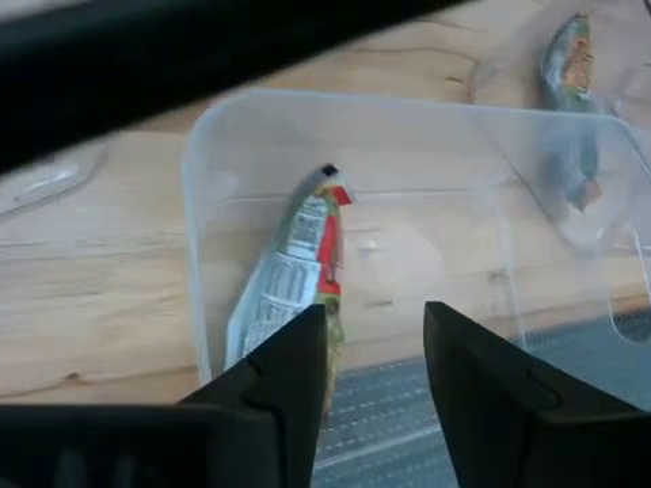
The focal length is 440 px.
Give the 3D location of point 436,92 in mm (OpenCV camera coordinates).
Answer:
(63, -87, 250)

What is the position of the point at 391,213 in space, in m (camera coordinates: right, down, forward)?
(0.034, -0.016, 0.224)

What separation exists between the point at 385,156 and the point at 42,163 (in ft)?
0.496

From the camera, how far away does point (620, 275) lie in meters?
0.288

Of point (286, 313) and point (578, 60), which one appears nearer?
point (286, 313)

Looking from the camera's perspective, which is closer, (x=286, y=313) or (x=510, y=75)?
(x=286, y=313)

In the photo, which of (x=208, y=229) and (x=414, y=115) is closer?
(x=208, y=229)

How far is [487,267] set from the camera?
0.244 m

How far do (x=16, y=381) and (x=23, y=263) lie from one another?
4.1cm

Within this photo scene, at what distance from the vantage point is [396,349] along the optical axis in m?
0.213

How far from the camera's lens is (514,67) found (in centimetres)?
27.9

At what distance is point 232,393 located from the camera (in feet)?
0.206

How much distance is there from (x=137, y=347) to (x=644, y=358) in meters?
0.311

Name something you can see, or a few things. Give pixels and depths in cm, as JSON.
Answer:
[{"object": "red-orange-yellow bar", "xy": [296, 265], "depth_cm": 16.4}]

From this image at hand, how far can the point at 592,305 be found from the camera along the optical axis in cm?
27.3

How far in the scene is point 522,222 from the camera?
0.260m

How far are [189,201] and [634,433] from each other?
0.173m

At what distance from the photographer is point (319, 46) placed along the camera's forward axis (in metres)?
0.223
